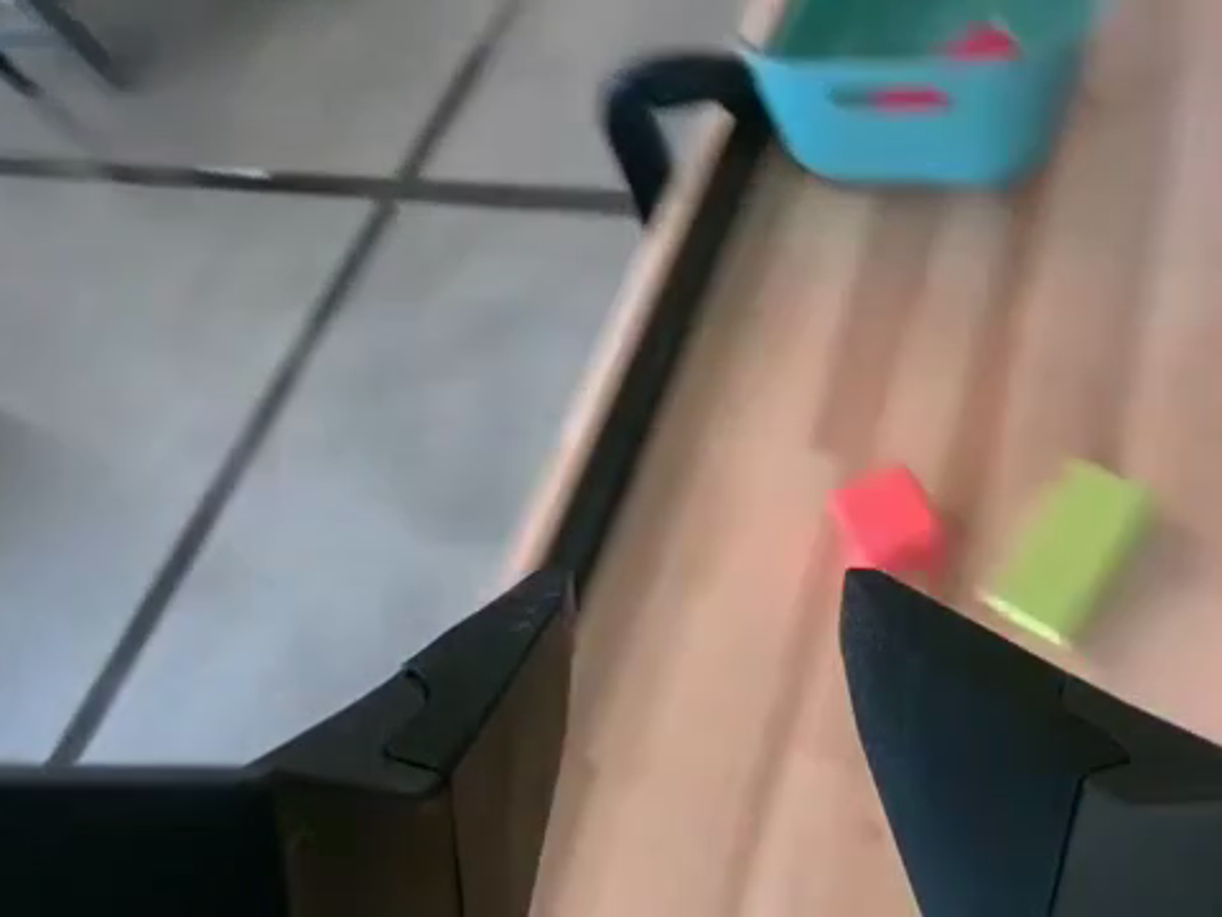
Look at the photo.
The width of the red block at (x=882, y=508) is 3 centimetres.
The maximum extent of the green block at (x=1085, y=523) is roughly 6 centimetres.
The z-distance from the camera to the green block at (x=1085, y=523) is 28 centimetres.
The red block at (x=882, y=508) has a depth from the camera of 29 centimetres.
